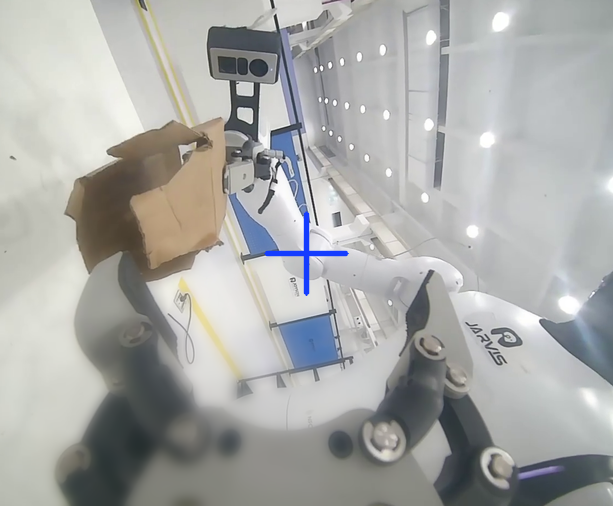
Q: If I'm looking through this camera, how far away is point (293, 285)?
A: About 3.85m
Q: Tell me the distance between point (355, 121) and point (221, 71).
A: About 7.64m
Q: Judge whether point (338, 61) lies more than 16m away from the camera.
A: Nope
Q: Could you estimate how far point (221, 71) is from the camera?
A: About 0.24m
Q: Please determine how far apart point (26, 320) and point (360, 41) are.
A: About 7.54m
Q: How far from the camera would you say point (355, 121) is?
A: About 7.00m
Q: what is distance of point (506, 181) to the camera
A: About 3.84m
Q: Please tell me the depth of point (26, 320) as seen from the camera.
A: About 0.22m
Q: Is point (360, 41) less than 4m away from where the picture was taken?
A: Nope
